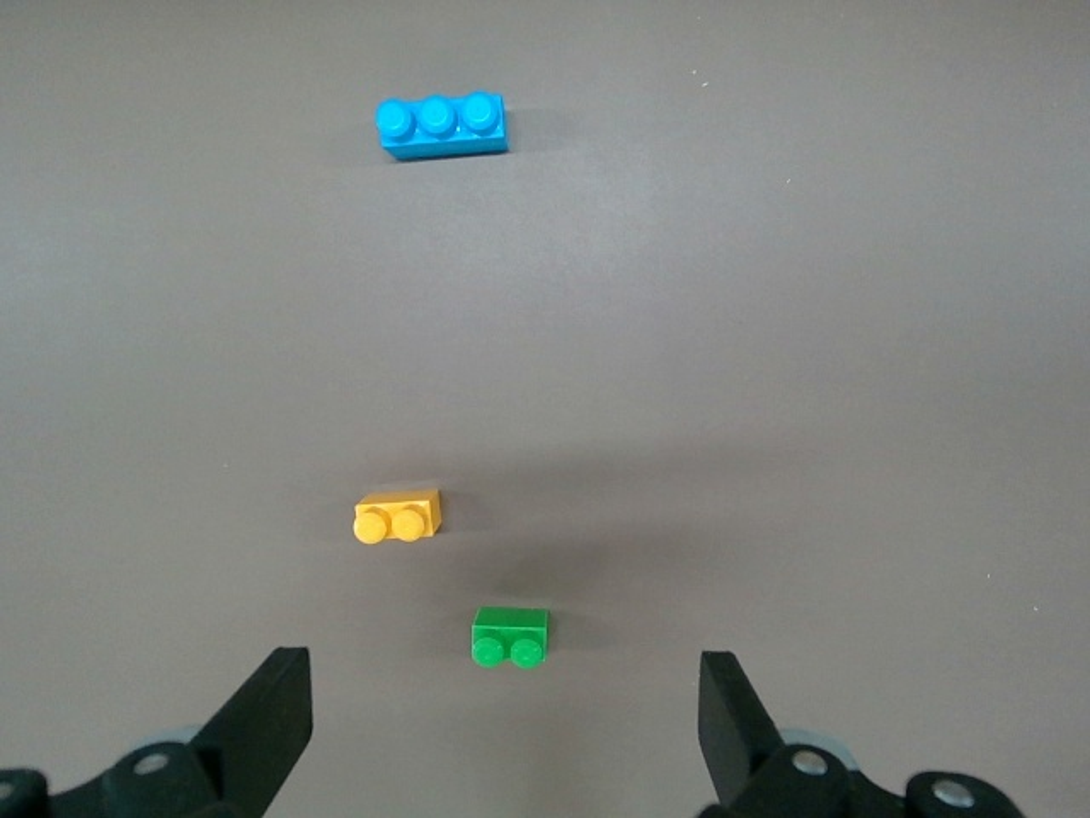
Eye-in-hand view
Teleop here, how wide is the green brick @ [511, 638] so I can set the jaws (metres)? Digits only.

0.064

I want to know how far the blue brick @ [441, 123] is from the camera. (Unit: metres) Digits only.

0.485

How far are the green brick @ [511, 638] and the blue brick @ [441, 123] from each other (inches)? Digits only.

16.1

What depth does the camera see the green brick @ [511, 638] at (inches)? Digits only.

21.6

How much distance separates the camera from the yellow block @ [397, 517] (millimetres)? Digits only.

527

